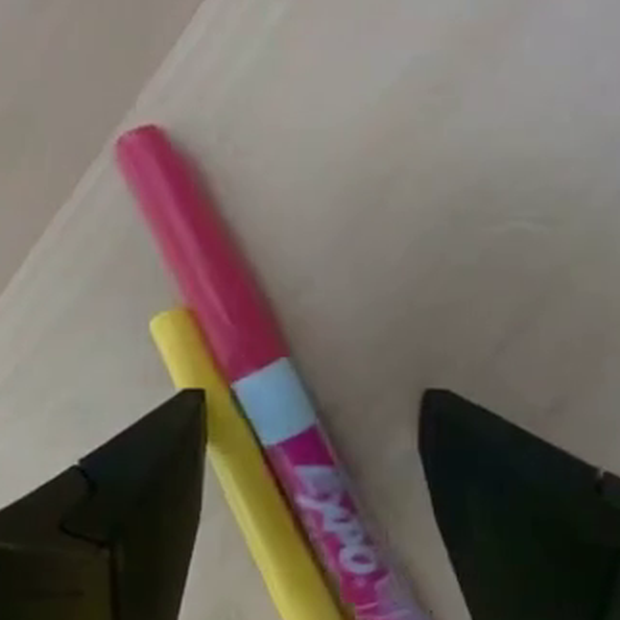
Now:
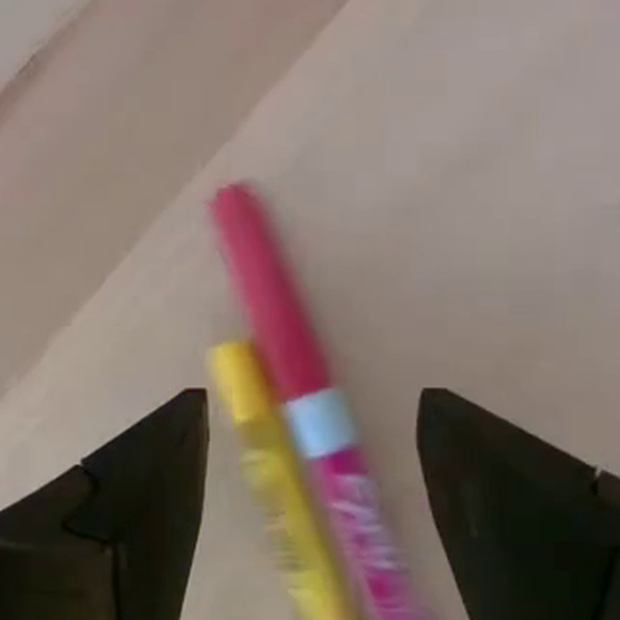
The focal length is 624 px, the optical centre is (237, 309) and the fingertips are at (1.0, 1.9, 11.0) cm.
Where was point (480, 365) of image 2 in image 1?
[460, 322]
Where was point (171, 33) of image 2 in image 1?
out of view
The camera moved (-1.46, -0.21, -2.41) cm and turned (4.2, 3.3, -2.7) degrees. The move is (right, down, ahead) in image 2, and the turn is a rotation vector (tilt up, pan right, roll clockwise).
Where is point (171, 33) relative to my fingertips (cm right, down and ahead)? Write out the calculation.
In image 1: out of view, so can't triangulate
Depth by eye ≈ 14.4 cm
Right of the camera = (x - centre x) * depth / focal length = (171 - 237) * 14.4 / 624 = -1.5 cm
Down from the camera = (y - centre y) * depth / focal length = (33 - 309) * 14.4 / 624 = -6.4 cm
Offset = (right, down, depth) - fingertips = (-1.5, -6.4, 14.4) - (1.0, 1.9, 11.0) = (-2.5, -8.3, 3.4) cm
Between the fingers? no
